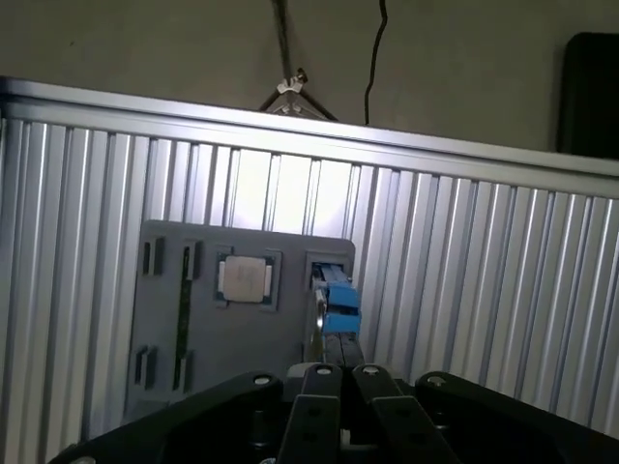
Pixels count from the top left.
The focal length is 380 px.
<question>From this vantage point, how far off is pixel (386, 131) in centimeters? No need to be exact.</question>
<answer>37 centimeters</answer>
<question>Could you estimate how far pixel (407, 69) is from the camera in centimeters? No need to be exact.</question>
<answer>116 centimeters</answer>
<question>How far does pixel (77, 54) lie from the point of view of this shot in centimeters? No need to be exact.</question>
<answer>114 centimeters</answer>
<question>Can you tell how far pixel (583, 146) is from the camera in centimeters? No need to be exact.</question>
<answer>109 centimeters</answer>
<question>I'd like the distance from the camera to pixel (420, 226). (in centimeters) No need to be exact.</question>
<answer>38 centimeters</answer>
<question>distance from camera to pixel (282, 155) in centimeters? No need to be exact.</question>
<answer>37 centimeters</answer>
<question>how far away is pixel (7, 304) from the camera in this shot
(in centimeters) No need to be exact.</question>
<answer>37 centimeters</answer>
